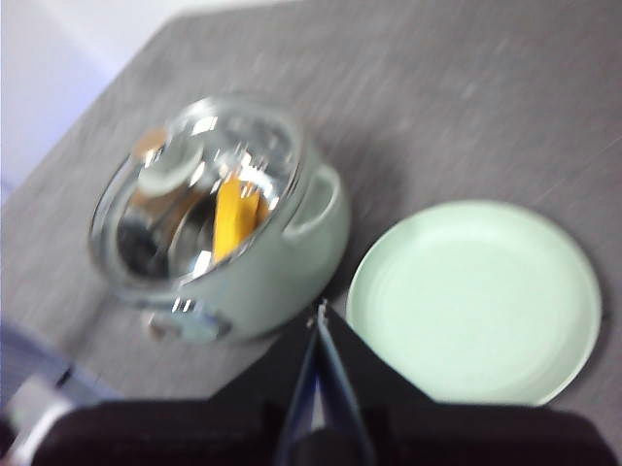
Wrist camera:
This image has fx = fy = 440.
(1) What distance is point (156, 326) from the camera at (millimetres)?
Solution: 407 millimetres
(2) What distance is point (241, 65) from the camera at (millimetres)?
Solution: 804 millimetres
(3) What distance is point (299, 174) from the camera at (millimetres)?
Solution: 378 millimetres
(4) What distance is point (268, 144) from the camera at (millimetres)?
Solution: 492 millimetres
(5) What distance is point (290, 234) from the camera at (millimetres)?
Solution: 364 millimetres
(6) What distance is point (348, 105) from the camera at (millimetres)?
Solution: 611 millimetres
